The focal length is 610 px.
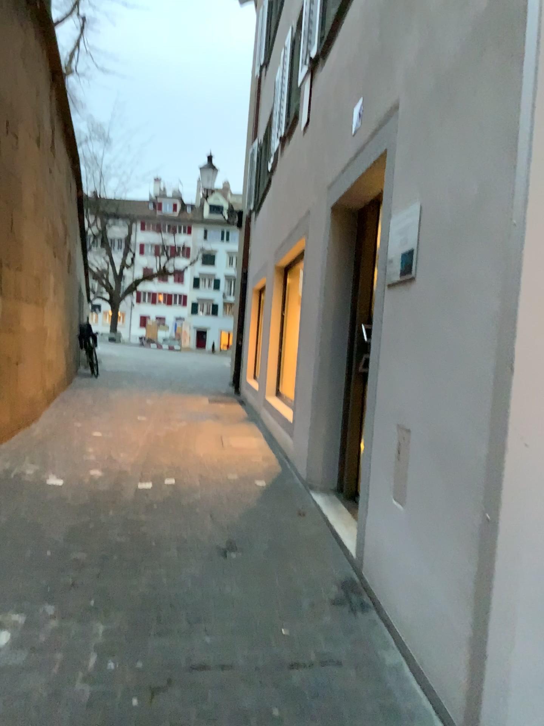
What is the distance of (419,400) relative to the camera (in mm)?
2305

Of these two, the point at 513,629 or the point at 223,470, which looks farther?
the point at 223,470

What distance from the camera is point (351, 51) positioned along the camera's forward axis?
158 inches

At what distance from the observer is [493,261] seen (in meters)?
1.77

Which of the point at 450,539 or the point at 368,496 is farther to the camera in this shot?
the point at 368,496

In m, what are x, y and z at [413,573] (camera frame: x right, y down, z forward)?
(0.52, 0.80, 2.22)

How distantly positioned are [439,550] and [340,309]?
254 centimetres

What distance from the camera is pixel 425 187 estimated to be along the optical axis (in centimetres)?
241

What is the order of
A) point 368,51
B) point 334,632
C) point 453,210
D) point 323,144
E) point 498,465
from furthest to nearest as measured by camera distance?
point 323,144 → point 368,51 → point 334,632 → point 453,210 → point 498,465

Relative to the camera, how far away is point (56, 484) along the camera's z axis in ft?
13.6

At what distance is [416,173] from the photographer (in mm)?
2510

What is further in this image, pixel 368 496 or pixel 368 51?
pixel 368 51

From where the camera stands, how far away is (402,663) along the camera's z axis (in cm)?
219

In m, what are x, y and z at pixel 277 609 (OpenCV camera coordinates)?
(0.03, 1.07, 2.55)

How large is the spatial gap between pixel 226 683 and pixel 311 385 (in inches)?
104

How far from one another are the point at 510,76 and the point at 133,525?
290 centimetres

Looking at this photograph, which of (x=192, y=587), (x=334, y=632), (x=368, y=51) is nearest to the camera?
(x=334, y=632)

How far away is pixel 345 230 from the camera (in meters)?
4.41

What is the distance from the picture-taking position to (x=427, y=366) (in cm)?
224

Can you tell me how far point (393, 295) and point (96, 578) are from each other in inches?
73.4

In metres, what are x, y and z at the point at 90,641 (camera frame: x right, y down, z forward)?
(-0.67, 1.07, 2.27)

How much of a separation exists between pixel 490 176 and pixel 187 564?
2.20m

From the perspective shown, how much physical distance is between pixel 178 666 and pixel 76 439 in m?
3.11
